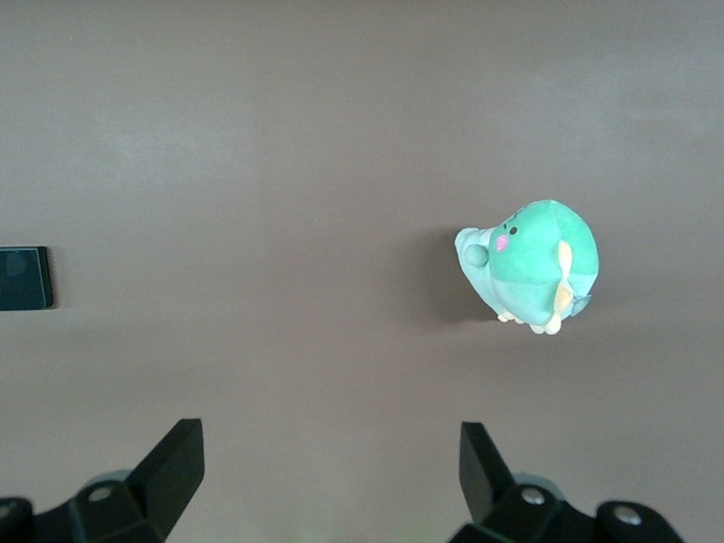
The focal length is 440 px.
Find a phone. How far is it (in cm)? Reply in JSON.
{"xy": [22, 278], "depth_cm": 56.5}
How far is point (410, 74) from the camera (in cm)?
54.5
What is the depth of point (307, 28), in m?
0.53
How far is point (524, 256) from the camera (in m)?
0.42
